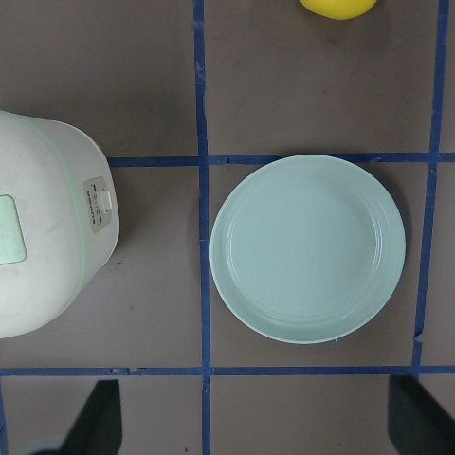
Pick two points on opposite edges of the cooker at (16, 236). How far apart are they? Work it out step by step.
True span: about 15.3 cm
Edge pixels: (16, 115), (16, 334)
Span in the image = 334 - 115 = 219 px
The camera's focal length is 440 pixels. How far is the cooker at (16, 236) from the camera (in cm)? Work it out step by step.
Depth = focal length * true span / span in the image = 440 * 15.3 / 219 = 30.7 cm
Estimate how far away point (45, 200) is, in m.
0.289
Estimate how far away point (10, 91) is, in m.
0.449
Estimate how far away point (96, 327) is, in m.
0.498
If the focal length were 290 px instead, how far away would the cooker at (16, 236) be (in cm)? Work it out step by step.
Depth = focal length * true span / span in the image = 290 * 15.3 / 219 = 20.3 cm
